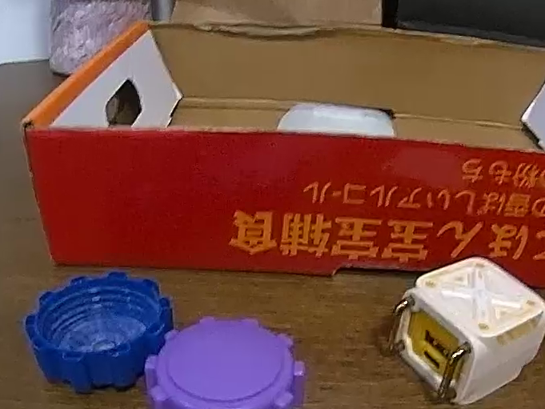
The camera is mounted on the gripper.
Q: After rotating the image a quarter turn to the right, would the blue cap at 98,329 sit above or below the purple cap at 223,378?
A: Above.
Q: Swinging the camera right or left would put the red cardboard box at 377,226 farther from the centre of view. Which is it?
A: Left.
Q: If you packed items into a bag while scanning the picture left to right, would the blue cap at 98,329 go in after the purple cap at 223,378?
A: No.
